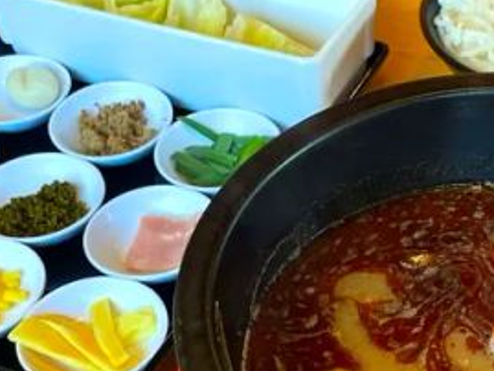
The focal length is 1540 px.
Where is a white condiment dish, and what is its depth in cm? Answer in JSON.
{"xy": [81, 311], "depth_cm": 70.2}
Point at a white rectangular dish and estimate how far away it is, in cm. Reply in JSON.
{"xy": [191, 52], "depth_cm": 77.5}
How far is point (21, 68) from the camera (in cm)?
82.1
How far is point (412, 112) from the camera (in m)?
0.617
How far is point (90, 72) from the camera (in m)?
0.828
